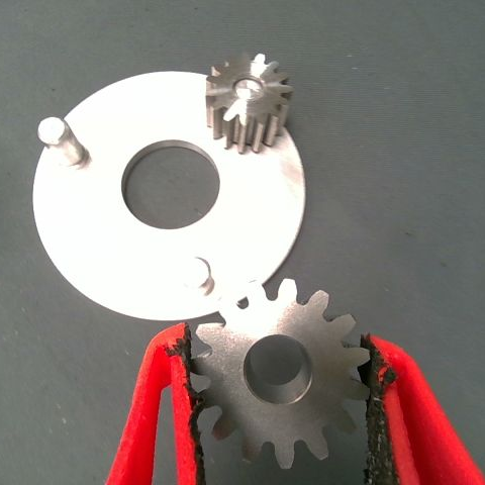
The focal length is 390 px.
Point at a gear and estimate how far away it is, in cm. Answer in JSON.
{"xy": [281, 413], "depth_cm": 8.3}
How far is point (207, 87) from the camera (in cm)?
18.5
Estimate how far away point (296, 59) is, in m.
0.233
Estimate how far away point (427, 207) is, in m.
0.212
